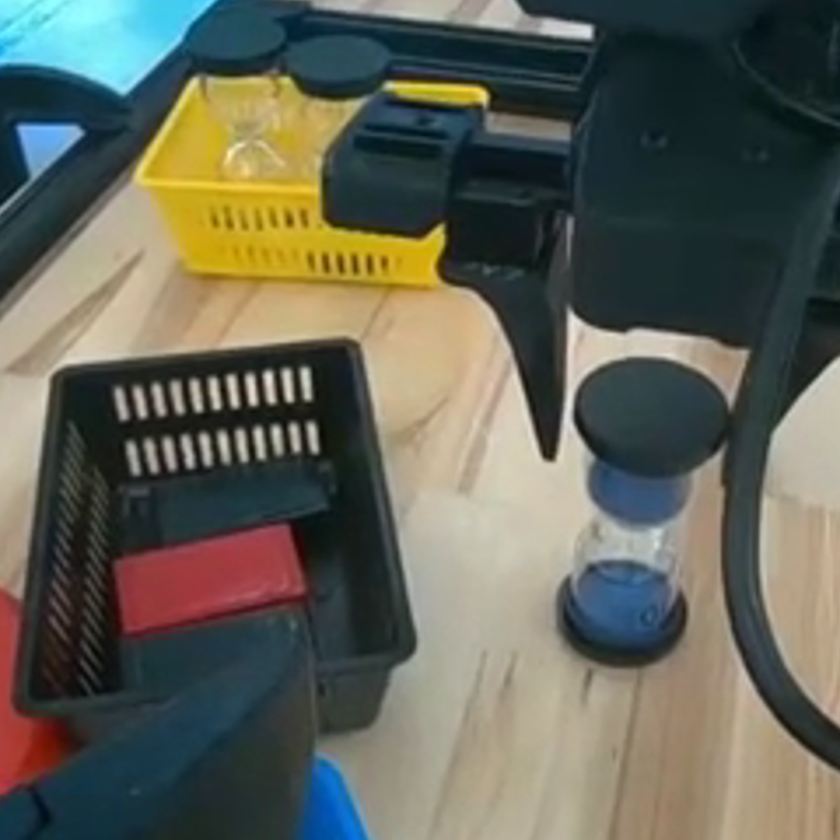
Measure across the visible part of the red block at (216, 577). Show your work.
True size ≈ 6.1 cm
Opposite edges: (119, 598), (297, 560)
Apparent size = √((297 − 119)² + (598 − 560)²) = 182 px
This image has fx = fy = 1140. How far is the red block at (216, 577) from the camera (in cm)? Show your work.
Distance from the camera = focal length × true size ÷ apparent size = 1140 × 6.1 ÷ 182 = 38.2 cm
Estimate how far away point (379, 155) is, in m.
0.281
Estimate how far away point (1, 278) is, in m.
0.539
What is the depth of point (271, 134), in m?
0.538
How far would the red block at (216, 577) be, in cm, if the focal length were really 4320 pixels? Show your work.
Distance from the camera = focal length × true size ÷ apparent size = 4320 × 6.1 ÷ 182 = 144.8 cm
